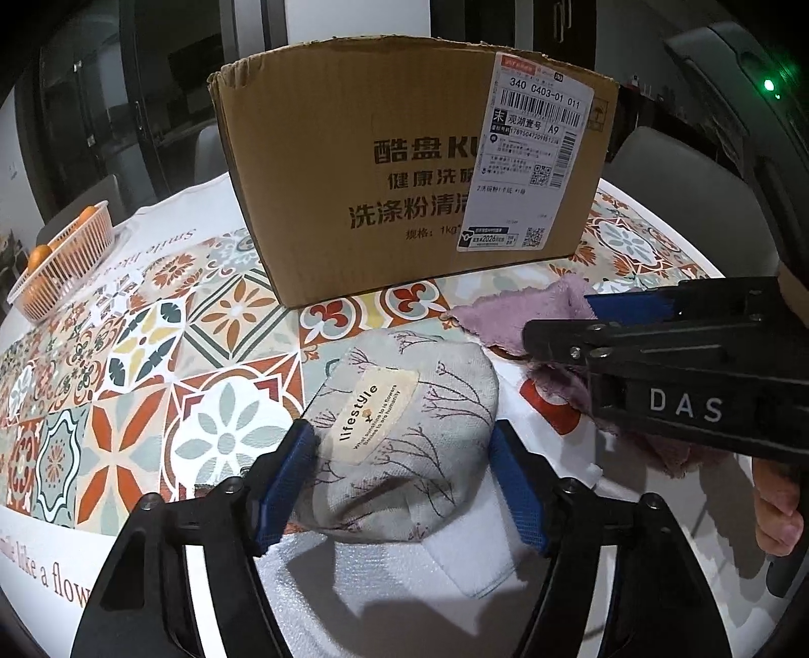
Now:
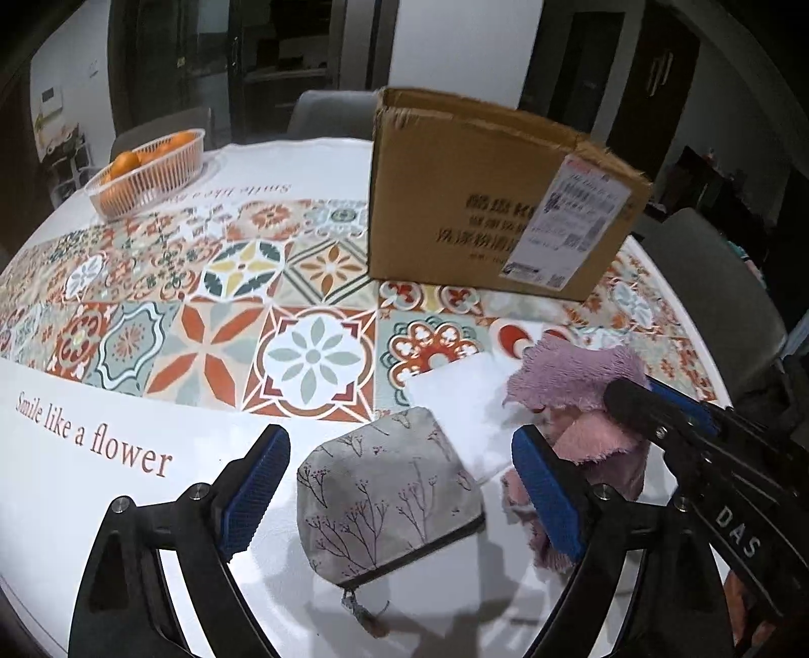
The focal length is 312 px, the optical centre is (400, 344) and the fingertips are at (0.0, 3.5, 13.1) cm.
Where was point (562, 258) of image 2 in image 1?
[533, 204]
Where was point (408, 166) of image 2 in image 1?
[269, 132]
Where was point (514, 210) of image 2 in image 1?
[449, 149]
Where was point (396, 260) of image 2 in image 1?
[307, 271]
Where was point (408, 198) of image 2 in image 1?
[289, 175]
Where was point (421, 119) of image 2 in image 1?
[267, 60]
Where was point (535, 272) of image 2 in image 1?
[504, 232]
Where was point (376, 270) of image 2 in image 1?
[287, 294]
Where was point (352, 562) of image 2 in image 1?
out of view
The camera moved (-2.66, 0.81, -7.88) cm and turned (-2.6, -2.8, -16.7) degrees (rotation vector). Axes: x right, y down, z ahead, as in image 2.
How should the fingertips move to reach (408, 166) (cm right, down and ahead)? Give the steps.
Match in image 1: (269, 132)
Lens distortion: too large to triangulate
Estimated depth: about 17.9 cm
Right of the camera: about 0.5 cm
Down from the camera: about -11.5 cm
Offset = (right, down, depth) - fingertips = (0.5, -11.5, 17.9) - (0.0, 3.5, 13.1) = (0.5, -15.0, 4.8) cm
Is that point where the fingertips would close? no
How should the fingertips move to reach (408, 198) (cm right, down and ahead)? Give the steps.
Match in image 1: (289, 175)
Lens distortion: too large to triangulate
Estimated depth: about 20.0 cm
Right of the camera: about 0.5 cm
Down from the camera: about -10.1 cm
Offset = (right, down, depth) - fingertips = (0.5, -10.1, 20.0) - (0.0, 3.5, 13.1) = (0.5, -13.6, 6.9) cm
Is that point where the fingertips would close? no
